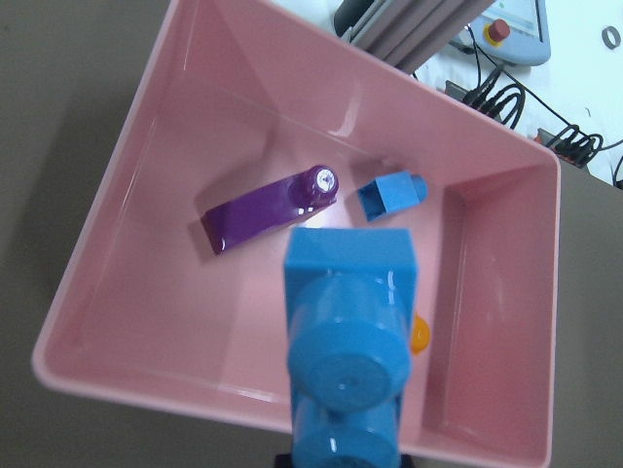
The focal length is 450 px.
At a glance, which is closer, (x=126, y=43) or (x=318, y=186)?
(x=318, y=186)

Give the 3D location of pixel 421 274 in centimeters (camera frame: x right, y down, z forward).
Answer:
(9.8, 3.4, 40.8)

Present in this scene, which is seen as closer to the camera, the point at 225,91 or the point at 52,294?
the point at 52,294

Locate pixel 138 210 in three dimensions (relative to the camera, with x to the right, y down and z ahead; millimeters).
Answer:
(-125, -19, 327)

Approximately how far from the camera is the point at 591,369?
47.0 centimetres

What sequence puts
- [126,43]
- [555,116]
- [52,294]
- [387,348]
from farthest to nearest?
[555,116], [126,43], [52,294], [387,348]

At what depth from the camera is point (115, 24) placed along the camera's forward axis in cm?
35.2

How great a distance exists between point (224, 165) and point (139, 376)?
0.546 feet

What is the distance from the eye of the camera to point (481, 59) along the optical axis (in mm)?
664

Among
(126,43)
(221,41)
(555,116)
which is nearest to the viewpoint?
(221,41)

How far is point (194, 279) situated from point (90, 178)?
10.1 cm

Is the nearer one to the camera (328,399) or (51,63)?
(328,399)

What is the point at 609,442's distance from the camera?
17.95 inches

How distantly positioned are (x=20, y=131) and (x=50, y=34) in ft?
0.26

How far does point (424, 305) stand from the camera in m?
0.40

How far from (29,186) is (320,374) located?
0.29 metres

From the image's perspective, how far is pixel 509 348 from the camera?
361 mm

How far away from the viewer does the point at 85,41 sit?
1.116 feet

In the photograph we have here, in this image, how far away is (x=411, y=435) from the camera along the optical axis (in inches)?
14.45

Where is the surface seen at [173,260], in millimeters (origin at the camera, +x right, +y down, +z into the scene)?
(-100, 18, 329)

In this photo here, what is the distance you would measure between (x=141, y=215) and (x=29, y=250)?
0.240 feet

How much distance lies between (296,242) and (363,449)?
5.2cm

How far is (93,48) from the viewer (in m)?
0.34
